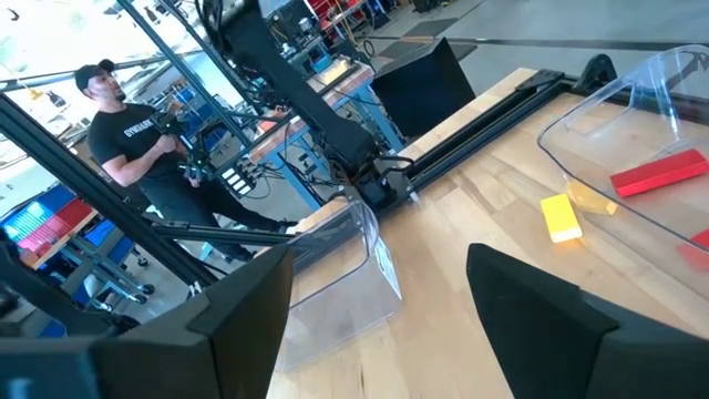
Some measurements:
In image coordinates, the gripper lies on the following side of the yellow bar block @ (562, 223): left.
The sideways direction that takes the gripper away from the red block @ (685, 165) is left.
